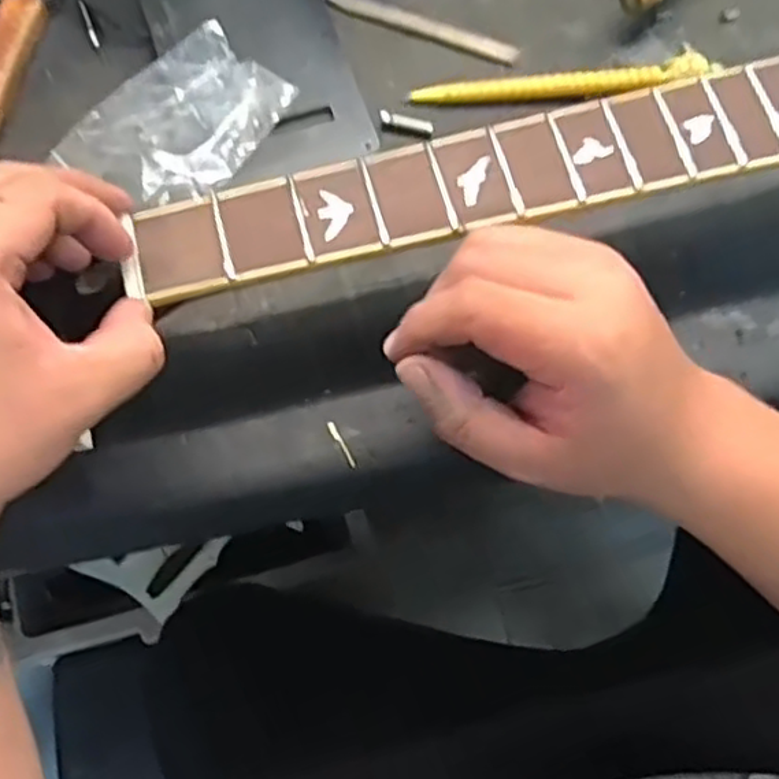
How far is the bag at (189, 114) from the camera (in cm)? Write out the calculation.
Edge pixels: (217, 20), (87, 173)
Actual span: about 10.3 cm
Span in pixels = sqrt((217 - 87)^2 + (173 - 20)^2) = 201 px
Focal length: about 810 px
Distance = focal length * actual span / span in pixels = 810 * 10.3 / 201 = 41.5 cm
